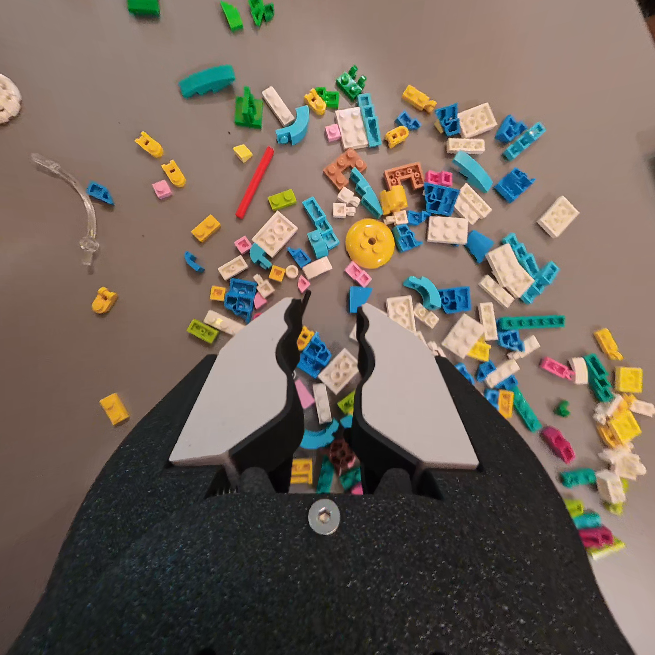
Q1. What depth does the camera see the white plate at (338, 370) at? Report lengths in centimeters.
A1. 17 centimeters.

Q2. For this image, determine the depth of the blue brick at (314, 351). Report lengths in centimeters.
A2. 17 centimeters.

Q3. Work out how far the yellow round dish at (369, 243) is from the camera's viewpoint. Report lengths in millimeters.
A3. 176 millimeters.

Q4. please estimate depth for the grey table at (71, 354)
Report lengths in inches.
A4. 6 inches.

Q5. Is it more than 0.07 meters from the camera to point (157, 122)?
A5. Yes.

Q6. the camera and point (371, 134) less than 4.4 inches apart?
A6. No.

